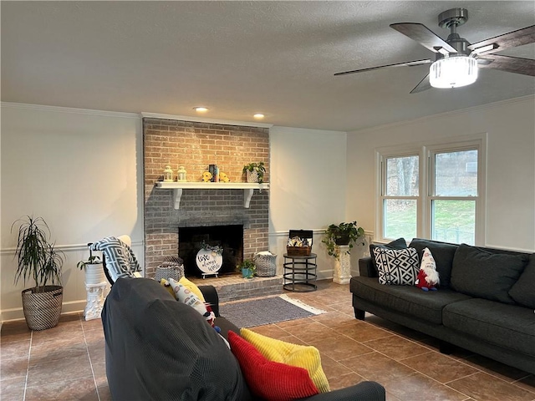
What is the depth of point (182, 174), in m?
4.99
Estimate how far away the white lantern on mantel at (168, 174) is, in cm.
491.8
